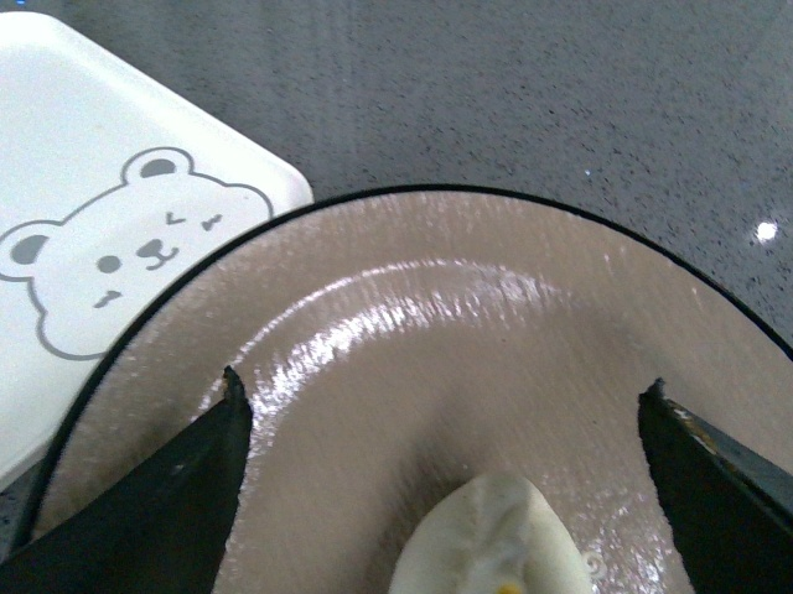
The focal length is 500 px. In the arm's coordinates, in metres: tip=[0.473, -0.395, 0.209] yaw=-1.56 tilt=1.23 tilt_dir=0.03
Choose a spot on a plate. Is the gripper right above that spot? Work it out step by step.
Plate: at (423, 340)
Spot straight below the gripper: (428, 500)
Error right in the picture ≈ 0.000 m
Error up in the picture ≈ 0.051 m
Picture right, in the arm's axes = (cos(yaw), sin(yaw)) = (cos(-1.56), sin(-1.56)) = (0.011, -1.000)
Picture up, in the arm's axes = (-sin(yaw), cos(yaw)) = (1.000, 0.011)
Move = error right × picture right + error up × picture up = 0.000 × (0.011, -1.000) + 0.051 × (1.000, 0.011) = (0.051, 0.001) m
New position = tip + move = (0.473, -0.395) + (0.051, 0.001) = (0.524, -0.394) m
Distance to move = √(0.051² + 0.001²) = 0.051 m
Lined up (within 0.02 m)? 0.051 ≥ 0.02, so no
